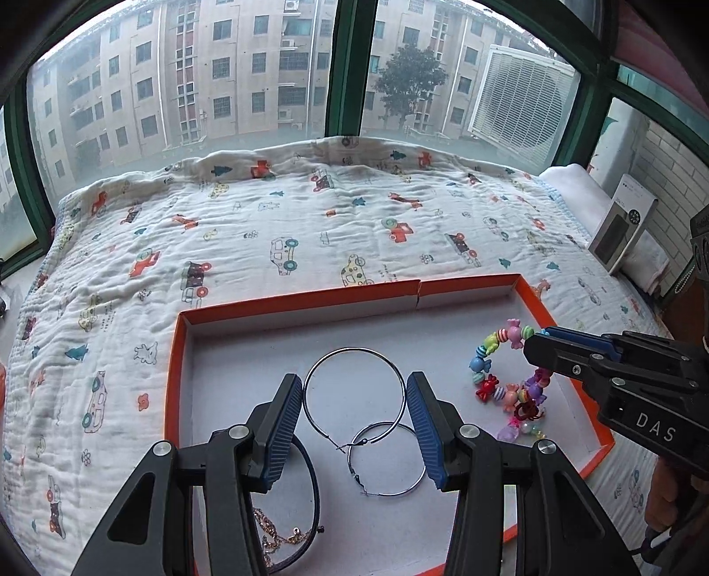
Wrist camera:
[request] Looking at this photo, is point (x=184, y=427) farther from the camera than point (x=389, y=288)? True or false?
[reply] False.
[request] Compute the norm of the vector from point (x=182, y=274) to point (x=389, y=288).
[reply] 196 mm.
[request] Quick one: depth of point (x=314, y=487)?
[reply] 124 mm.
[request] I need the actual distance from point (x=314, y=487) to point (x=282, y=188), not the on-screen one.
[reply] 345 mm.
[request] Find the distance between point (x=282, y=188) and the camera.
[reply] 338 mm.
[request] For this image, determine the depth of point (x=248, y=296).
[reply] 223 mm.
[request] Which lies at the greater depth: point (x=379, y=243) or point (x=182, y=274)?
[reply] Point (x=379, y=243).
